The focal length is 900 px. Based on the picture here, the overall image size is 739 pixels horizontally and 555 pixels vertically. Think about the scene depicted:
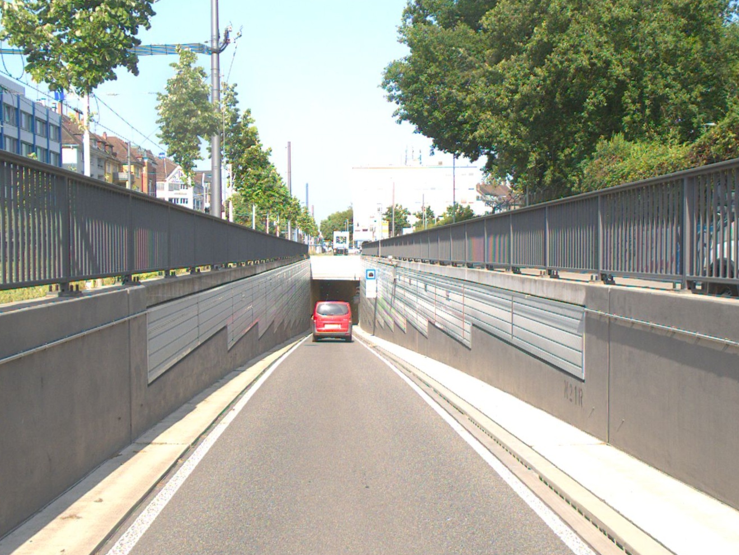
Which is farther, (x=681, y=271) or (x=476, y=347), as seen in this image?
(x=476, y=347)

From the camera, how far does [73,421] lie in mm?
6875

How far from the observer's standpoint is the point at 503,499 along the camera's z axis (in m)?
7.02

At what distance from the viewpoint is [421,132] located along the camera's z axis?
5479 centimetres

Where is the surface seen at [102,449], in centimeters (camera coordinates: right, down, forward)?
(-231, 141, 774)

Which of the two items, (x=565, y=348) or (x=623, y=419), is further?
(x=565, y=348)

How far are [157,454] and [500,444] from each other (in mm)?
3668

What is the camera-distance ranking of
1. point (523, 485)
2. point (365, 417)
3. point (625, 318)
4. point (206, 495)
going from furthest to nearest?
1. point (365, 417)
2. point (625, 318)
3. point (523, 485)
4. point (206, 495)

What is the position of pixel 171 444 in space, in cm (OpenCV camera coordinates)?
(-199, 159, 899)

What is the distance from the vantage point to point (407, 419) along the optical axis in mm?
11722

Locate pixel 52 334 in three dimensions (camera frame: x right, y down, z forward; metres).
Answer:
(-2.25, 0.39, 6.37)

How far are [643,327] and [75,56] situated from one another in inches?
357

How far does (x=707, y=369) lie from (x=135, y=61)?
32.6 feet

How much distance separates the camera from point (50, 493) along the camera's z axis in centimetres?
627

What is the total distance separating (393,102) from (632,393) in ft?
148

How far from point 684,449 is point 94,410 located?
16.0 feet

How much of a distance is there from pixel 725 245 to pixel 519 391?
6.84 meters

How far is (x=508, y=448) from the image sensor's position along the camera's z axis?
950 cm

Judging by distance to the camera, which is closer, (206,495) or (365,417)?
(206,495)

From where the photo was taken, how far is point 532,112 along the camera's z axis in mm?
38134

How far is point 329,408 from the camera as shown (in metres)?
12.6

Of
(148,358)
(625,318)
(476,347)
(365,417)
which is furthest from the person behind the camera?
(476,347)

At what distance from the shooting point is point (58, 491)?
21.2 feet
